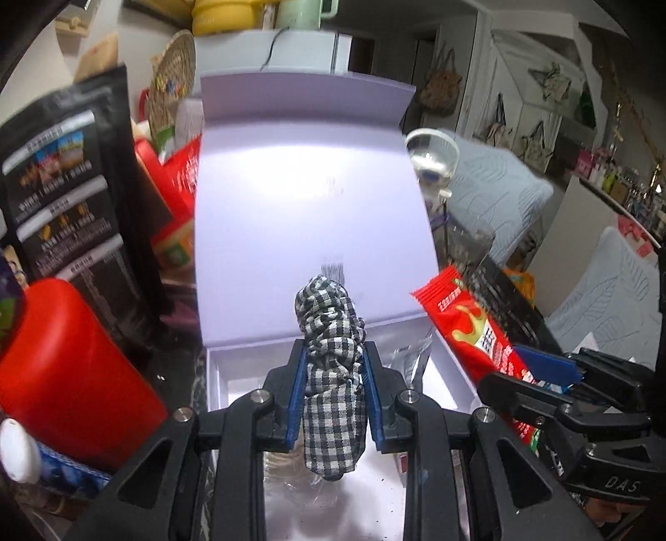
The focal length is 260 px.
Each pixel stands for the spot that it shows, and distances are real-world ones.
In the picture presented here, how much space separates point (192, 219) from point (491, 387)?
23.7cm

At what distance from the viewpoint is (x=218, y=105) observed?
0.624 feet

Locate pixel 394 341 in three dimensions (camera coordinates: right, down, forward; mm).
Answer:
(63, 61, 247)

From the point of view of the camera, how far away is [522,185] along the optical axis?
41.2 centimetres

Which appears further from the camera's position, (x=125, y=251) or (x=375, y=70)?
(x=375, y=70)

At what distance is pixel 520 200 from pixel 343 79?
1.434ft

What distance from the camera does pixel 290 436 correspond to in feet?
0.220

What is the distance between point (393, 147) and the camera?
0.825ft

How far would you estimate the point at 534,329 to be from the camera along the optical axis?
12.27 inches

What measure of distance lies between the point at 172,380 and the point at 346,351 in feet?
0.680

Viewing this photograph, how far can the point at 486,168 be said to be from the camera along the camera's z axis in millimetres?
524

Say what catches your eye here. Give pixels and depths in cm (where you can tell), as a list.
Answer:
- red canister [71, 375]
- black-and-white checkered fabric scrunchie [331, 333]: 10.5 cm
- open pale-lilac box [233, 366]: 19.9 cm
- box lid [308, 196]: 21.7 cm
- black printed bag [71, 187]
- packet [475, 329]: 11.6 cm

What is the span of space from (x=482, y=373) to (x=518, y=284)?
148.3 cm

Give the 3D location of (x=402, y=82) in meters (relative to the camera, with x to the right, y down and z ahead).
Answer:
(0.848, -2.382, 2.287)

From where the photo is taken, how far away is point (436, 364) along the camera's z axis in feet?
0.822

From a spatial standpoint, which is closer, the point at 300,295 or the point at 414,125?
the point at 300,295

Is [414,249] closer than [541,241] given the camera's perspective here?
Yes

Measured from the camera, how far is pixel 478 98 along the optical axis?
4.086ft
